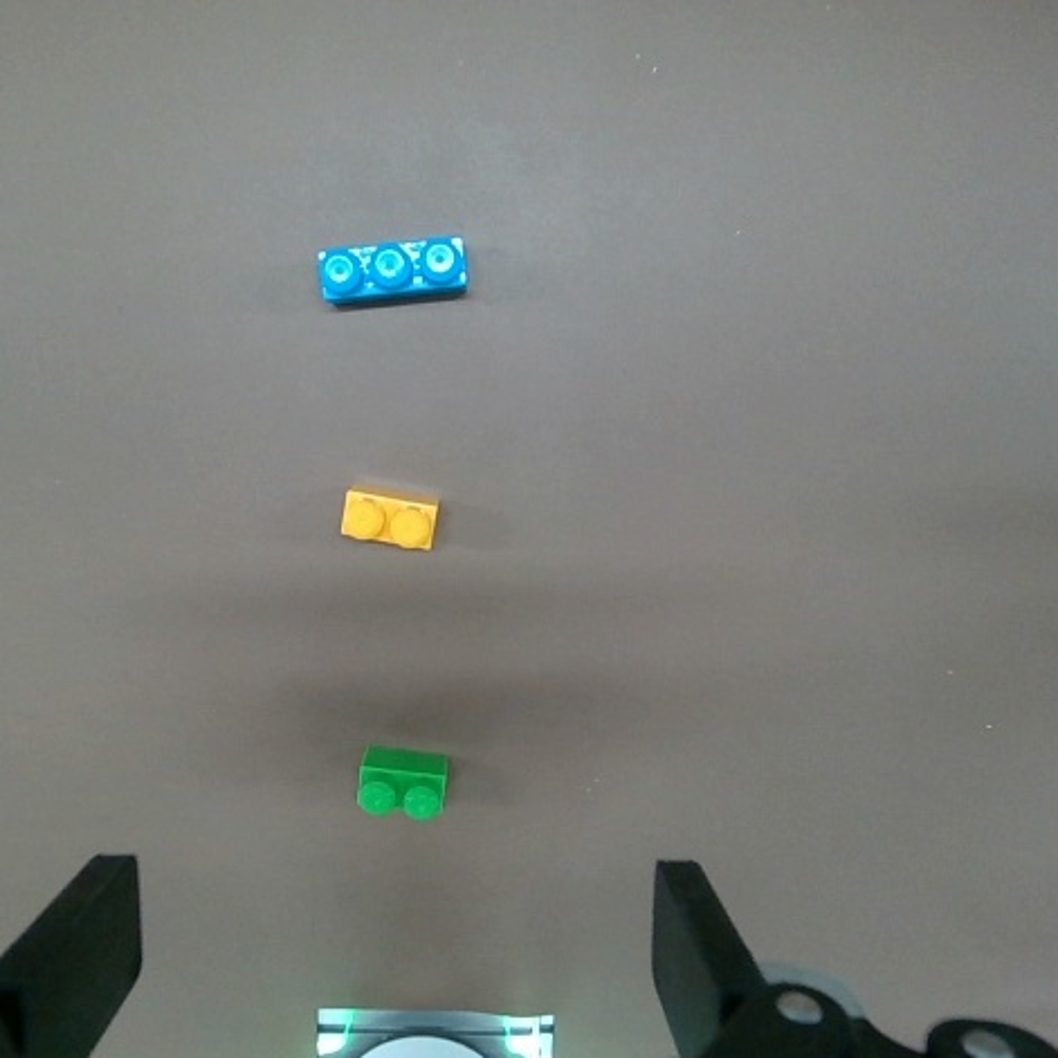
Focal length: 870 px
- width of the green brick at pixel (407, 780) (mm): 41
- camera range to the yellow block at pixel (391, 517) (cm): 59
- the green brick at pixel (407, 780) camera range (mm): 628
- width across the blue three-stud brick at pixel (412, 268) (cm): 3
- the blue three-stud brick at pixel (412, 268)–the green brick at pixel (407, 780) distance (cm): 35
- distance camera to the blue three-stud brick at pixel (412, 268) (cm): 55
